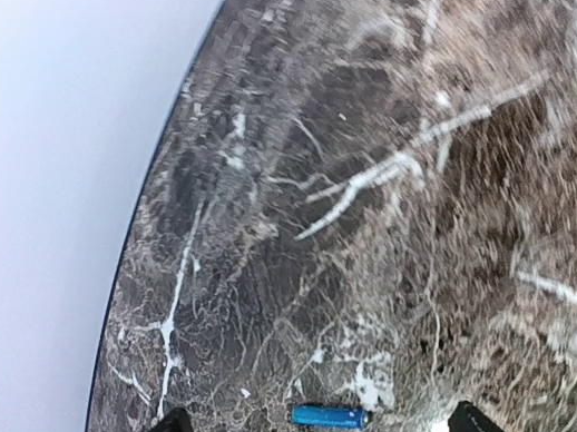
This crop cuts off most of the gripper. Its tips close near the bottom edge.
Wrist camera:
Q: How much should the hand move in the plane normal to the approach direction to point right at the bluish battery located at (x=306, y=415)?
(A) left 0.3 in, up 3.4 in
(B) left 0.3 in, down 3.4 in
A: B
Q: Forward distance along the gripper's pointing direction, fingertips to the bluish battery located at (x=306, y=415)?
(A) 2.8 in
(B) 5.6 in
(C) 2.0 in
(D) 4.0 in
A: A
